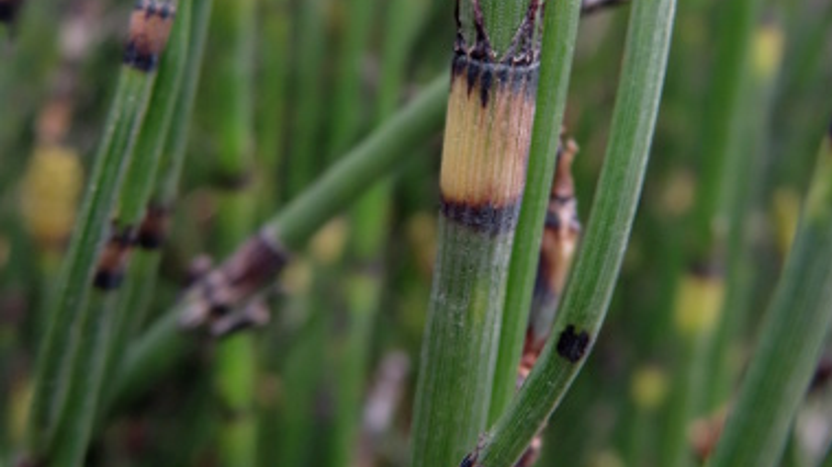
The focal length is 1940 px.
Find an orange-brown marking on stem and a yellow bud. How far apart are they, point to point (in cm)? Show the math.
Orange-brown marking on stem: at (490, 115), depth: about 14.9 cm
Yellow bud: at (51, 196), depth: about 26.0 cm
Difference across the image: about 6.0 cm
Depth difference = 26.0 - 14.9 = 11.1 cm
Straight-line distance = sqrt(difference across the image^2 + depth difference^2) = sqrt(6.0^2 + 11.1^2) = 12.6 cm
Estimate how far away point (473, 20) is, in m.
0.15
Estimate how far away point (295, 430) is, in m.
0.33
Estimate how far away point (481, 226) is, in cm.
15.2
